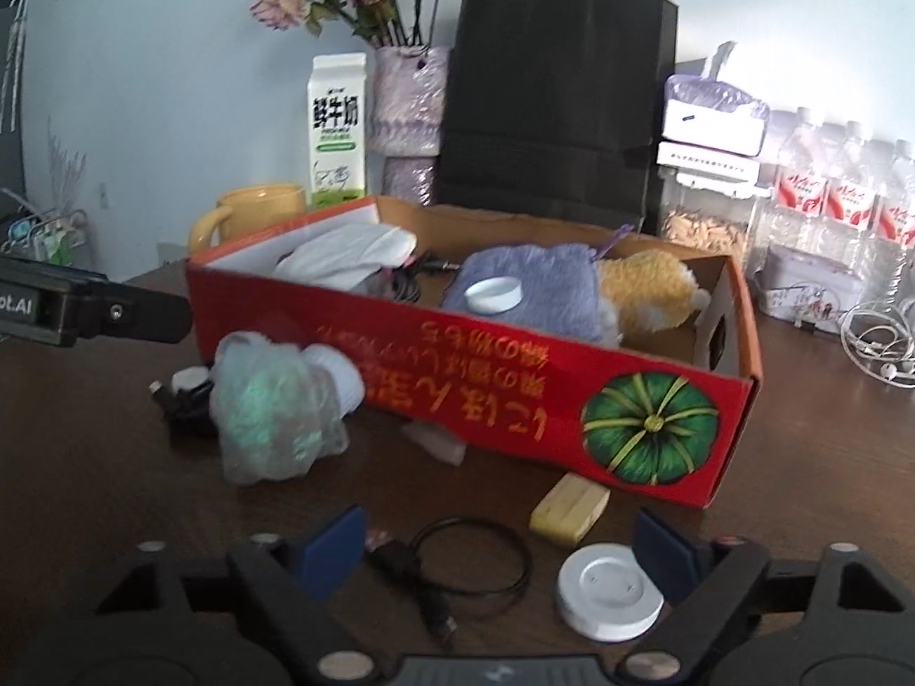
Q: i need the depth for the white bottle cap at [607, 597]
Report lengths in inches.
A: 6.8 in
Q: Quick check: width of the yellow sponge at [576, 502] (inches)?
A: 0.9 in
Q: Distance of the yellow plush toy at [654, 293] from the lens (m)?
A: 0.322 m
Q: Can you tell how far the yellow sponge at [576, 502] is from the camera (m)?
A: 0.214 m
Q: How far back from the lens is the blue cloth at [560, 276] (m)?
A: 0.300 m
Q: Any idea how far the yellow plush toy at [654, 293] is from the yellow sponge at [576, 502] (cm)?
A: 16.7 cm
